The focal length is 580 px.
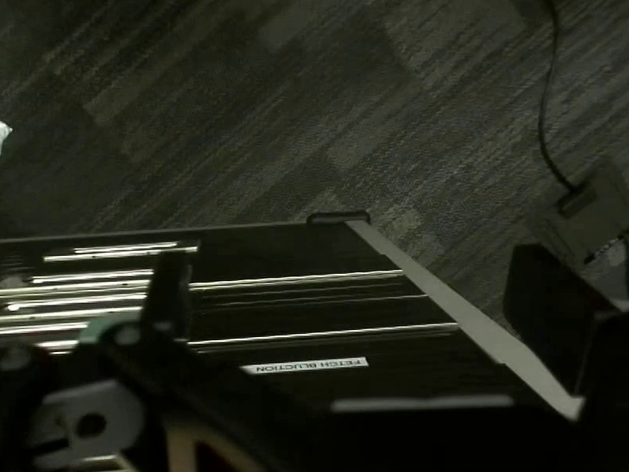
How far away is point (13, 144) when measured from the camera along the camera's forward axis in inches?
45.07

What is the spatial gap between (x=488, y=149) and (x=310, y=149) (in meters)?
0.398

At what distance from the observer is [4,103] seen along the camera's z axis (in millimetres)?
1128

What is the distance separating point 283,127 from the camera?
4.021 feet

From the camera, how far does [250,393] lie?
0.089 m

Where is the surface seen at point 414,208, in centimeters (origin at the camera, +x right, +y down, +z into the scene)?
(22.1, -6.0, 131.3)

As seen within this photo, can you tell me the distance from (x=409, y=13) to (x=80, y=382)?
4.098ft

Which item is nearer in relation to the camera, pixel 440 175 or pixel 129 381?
pixel 129 381

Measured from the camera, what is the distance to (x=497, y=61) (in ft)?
4.204

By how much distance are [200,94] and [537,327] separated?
1.120 metres

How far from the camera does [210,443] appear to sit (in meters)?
0.085

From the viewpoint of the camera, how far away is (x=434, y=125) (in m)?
1.285

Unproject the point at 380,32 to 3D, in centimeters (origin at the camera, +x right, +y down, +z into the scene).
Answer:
(13.5, -42.2, 122.8)

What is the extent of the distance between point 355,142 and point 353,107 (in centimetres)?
7.3

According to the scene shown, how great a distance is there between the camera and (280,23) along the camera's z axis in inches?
46.62

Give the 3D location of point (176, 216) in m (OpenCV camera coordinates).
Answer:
(-0.295, -0.041, 1.219)

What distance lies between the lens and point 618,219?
4.942 feet

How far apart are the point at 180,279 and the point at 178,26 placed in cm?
112.9

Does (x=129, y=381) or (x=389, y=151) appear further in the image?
(x=389, y=151)

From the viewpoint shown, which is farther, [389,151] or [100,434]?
[389,151]

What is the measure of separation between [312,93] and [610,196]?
80.5 centimetres
